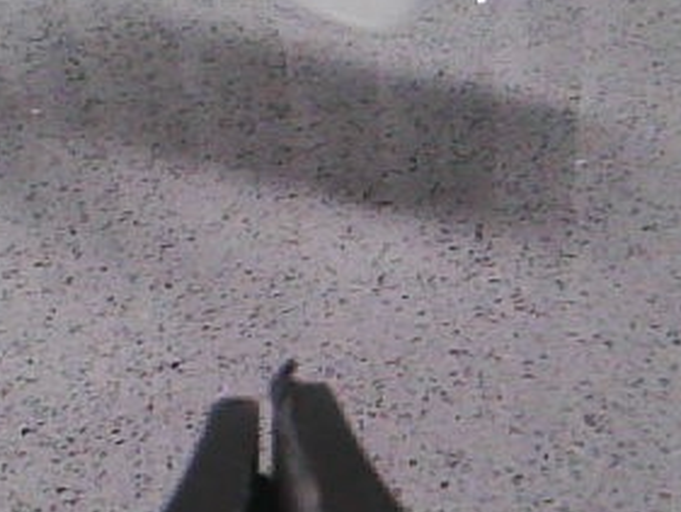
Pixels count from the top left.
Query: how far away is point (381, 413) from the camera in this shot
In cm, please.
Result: 31.9 centimeters
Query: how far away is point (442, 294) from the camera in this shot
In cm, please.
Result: 34.8 centimeters
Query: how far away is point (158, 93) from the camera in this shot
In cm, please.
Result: 43.4 centimeters
